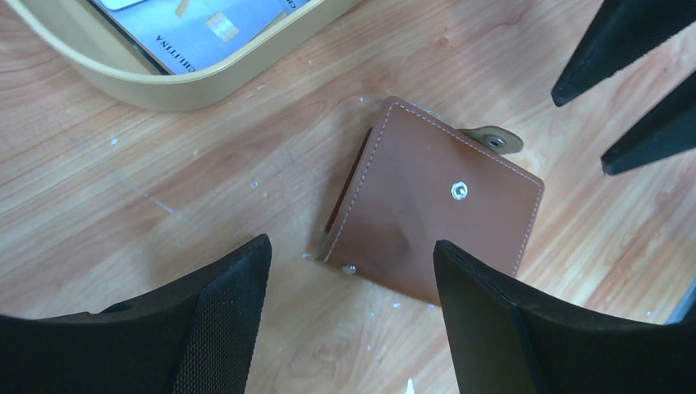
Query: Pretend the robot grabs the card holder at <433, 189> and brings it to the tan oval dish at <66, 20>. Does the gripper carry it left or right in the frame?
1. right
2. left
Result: 2
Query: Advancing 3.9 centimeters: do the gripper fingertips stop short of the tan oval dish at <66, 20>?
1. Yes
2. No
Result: 1
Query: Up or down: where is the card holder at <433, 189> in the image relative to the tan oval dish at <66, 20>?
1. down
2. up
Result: 1
